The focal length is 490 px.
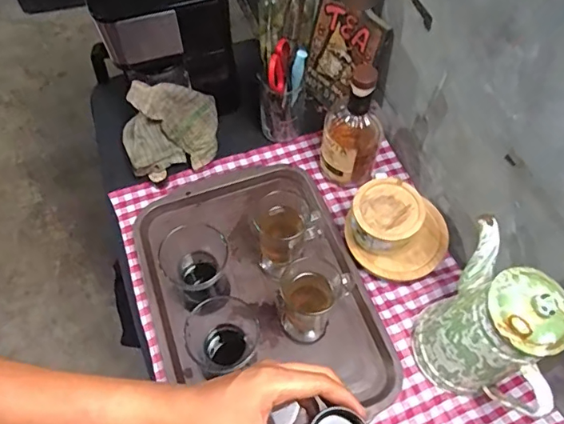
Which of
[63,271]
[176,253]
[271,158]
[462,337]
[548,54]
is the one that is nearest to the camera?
[548,54]

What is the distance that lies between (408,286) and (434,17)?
1.265 ft

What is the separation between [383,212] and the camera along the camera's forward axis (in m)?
0.69

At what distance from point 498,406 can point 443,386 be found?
7.9 cm

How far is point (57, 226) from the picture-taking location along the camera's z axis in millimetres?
1652

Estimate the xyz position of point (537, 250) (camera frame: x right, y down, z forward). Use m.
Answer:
(0.307, 0.047, 0.585)

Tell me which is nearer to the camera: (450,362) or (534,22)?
(534,22)

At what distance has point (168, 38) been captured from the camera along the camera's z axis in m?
0.74

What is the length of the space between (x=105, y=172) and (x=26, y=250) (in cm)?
36.4

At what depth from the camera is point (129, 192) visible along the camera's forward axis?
837mm

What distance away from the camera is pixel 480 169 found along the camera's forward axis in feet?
2.19

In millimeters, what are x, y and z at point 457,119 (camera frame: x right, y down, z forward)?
(245, -129, 680)

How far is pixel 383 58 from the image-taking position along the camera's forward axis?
0.80 m

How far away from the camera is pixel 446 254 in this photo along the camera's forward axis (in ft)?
2.46

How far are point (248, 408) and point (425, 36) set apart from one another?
0.56m

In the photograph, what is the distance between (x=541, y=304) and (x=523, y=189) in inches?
5.81

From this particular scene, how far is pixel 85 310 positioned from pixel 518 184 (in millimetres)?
1269

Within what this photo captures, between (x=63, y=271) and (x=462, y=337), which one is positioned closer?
(x=462, y=337)

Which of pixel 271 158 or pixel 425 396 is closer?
pixel 425 396

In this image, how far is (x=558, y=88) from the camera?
0.48 m

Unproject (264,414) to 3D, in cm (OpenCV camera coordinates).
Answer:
(-1.3, 15.1, 36.4)

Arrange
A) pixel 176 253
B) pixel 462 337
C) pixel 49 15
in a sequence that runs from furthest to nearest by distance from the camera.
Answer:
pixel 49 15 > pixel 176 253 > pixel 462 337

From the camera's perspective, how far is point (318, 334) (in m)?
0.71
